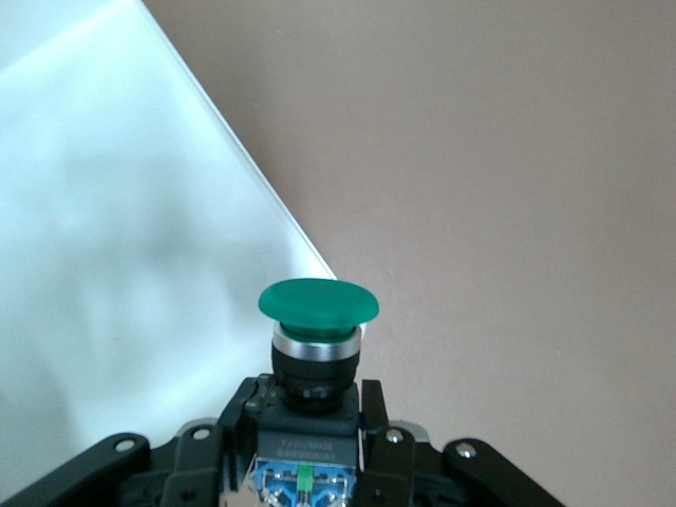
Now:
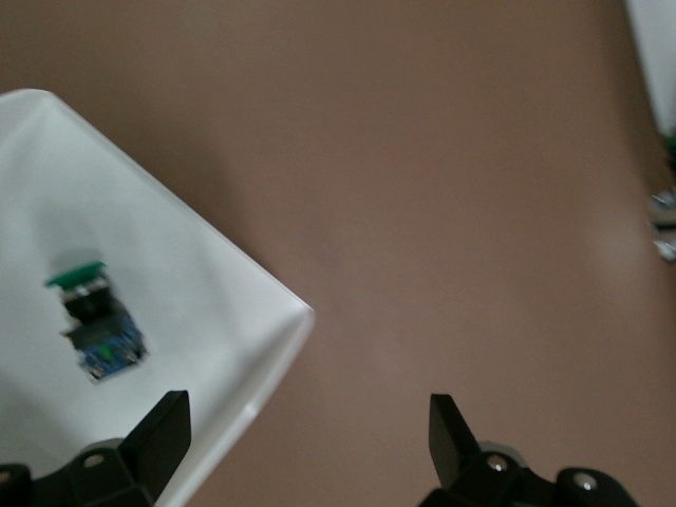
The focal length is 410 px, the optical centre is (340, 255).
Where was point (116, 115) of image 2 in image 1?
[191, 38]
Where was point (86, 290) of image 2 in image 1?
moved
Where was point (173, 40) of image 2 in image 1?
out of view
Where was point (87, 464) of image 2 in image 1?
on the gripper
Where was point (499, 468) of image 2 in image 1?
on the gripper
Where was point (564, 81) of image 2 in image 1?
out of view
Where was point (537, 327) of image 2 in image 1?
[620, 410]
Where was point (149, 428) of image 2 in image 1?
on the gripper
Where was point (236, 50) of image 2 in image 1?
out of view
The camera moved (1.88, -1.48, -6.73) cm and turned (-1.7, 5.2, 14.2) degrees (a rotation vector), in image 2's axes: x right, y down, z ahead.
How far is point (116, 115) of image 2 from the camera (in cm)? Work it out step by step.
Match in image 1: (191, 38)
Lens distortion: small
With the camera's turn undone = (191, 38) rotated by (1.7, -5.2, -14.2) degrees = (91, 63)
Shift in y = 63 - 115 = -52 px
Pixels from centre = 63 - 255 = -192 px
Depth = (focal length · move down - pixels from centre · move ahead) / shift = (410 · (-1.48) - (-192) · (-6.73)) / (-52) = (-606.8 - 1292.16) / (-52) = -1898.96 / (-52) = 36.5 cm
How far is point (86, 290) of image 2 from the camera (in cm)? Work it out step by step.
Match in image 1: it moved, so can't triangulate
Estimated depth ≈ 31.5 cm
